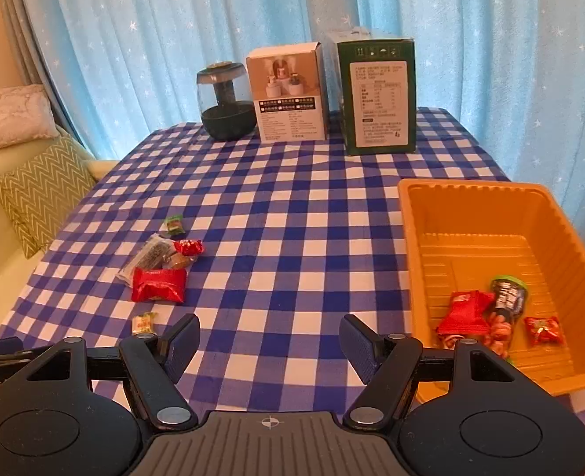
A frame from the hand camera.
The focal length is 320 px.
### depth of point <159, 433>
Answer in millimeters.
51 mm.

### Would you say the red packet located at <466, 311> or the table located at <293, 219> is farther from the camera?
The table.

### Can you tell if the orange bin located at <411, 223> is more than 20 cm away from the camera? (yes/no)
Yes.

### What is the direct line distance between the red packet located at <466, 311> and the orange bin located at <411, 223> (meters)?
0.104 m.

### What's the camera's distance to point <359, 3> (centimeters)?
67.5 cm.

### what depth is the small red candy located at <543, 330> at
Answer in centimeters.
24.7 cm.

